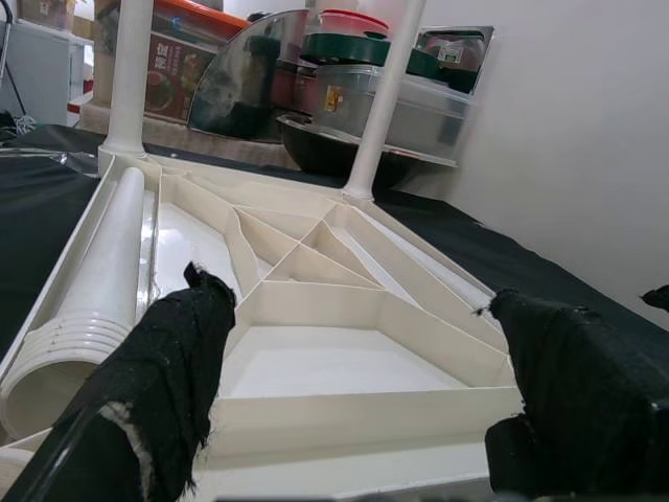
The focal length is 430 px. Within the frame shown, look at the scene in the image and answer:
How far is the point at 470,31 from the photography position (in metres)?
0.94

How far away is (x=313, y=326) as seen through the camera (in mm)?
331

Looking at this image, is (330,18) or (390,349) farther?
(330,18)

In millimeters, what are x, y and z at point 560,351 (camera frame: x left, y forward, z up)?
(-41, 78, -19)

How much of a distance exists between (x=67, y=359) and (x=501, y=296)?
15.7 centimetres

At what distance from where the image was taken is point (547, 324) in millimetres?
83

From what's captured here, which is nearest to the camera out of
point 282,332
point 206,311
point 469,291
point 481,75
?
point 206,311

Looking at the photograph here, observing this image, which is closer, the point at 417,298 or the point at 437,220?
the point at 417,298

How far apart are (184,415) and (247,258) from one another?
0.975 feet

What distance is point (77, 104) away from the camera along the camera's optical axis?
97.8 centimetres

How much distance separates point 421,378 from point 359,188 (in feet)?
1.33

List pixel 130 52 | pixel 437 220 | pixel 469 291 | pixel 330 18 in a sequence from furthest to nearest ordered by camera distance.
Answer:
pixel 330 18 → pixel 437 220 → pixel 130 52 → pixel 469 291

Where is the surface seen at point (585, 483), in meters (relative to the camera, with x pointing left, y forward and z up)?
(-0.041, 0.069, -0.038)

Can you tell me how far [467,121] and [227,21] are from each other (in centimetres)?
63.1

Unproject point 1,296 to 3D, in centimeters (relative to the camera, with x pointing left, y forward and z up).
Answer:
(20.8, 26.2, -2.9)

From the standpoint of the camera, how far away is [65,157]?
21.93 inches

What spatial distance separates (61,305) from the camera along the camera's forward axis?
8.48 inches

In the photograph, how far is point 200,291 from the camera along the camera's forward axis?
0.09 metres

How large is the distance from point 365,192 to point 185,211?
0.29 meters

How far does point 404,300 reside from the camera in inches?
13.26

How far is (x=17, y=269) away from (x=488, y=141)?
0.85m

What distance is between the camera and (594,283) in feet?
2.17

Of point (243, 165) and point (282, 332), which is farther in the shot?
point (243, 165)
